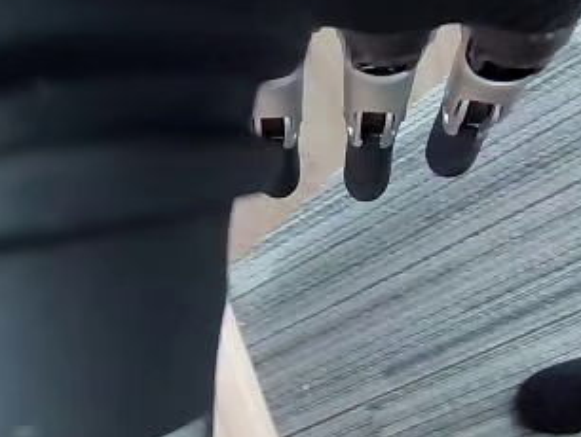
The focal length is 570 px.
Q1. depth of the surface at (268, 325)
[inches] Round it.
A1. Approximately 27 in.

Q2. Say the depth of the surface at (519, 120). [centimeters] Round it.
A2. Depth: 63 cm.

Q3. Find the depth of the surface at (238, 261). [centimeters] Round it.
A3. Depth: 73 cm.

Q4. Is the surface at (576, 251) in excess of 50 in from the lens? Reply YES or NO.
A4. NO.

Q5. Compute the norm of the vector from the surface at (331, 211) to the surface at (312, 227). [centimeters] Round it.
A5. Roughly 3 cm.

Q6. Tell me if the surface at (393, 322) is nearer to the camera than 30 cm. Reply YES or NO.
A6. NO.

